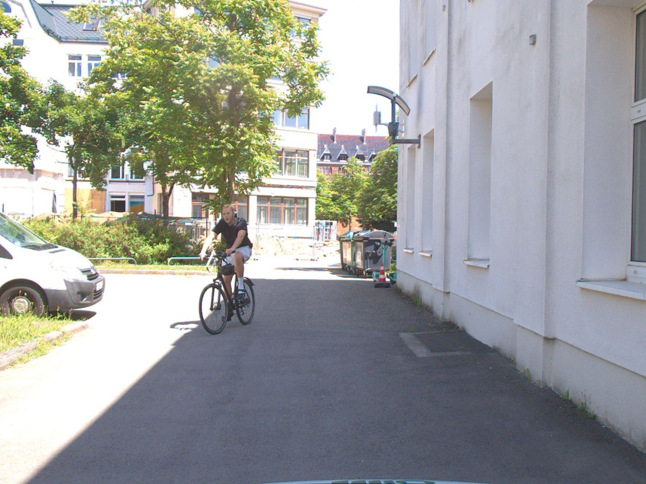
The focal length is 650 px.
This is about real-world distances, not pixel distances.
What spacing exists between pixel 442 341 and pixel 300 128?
52.4m

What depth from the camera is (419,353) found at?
806 centimetres

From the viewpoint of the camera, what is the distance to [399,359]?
765cm

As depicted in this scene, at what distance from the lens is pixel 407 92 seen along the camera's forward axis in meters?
15.5

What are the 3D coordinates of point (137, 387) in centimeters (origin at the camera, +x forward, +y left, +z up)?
(653, 183, -137)

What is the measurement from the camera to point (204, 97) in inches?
1092

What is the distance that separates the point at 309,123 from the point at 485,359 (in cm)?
5377

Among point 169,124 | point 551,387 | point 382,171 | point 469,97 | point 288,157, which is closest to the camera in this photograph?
point 551,387

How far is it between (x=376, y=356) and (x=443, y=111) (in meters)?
4.73

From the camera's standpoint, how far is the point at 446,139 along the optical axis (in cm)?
1060

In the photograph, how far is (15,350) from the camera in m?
7.71

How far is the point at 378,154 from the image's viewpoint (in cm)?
7309

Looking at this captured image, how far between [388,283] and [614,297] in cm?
1188

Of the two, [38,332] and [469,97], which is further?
[469,97]

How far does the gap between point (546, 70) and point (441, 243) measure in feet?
16.6

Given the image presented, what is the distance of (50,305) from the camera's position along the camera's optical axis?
33.7 feet

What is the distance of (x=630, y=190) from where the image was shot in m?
5.48

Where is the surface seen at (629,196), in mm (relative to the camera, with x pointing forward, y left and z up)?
(5489, -2627, 372)

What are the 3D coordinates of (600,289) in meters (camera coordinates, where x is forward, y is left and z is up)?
(5.16, -2.24, -0.36)

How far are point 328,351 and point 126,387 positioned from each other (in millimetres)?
2614

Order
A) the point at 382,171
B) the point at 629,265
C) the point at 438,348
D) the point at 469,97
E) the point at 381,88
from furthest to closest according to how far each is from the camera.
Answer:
the point at 382,171 > the point at 381,88 > the point at 469,97 > the point at 438,348 > the point at 629,265

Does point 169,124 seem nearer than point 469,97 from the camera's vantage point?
No
